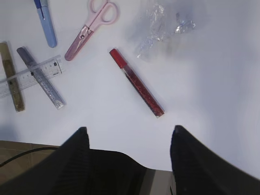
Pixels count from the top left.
### Give your best guess for how wide the red glue at (136,83) is.
~0.016 m

### Tell me how long the red glue at (136,83) is, end to end.
~0.131 m

### If you stretched a string from the plastic sheet at (162,24) straight to the red glue at (136,83), how long would it be?
~0.097 m

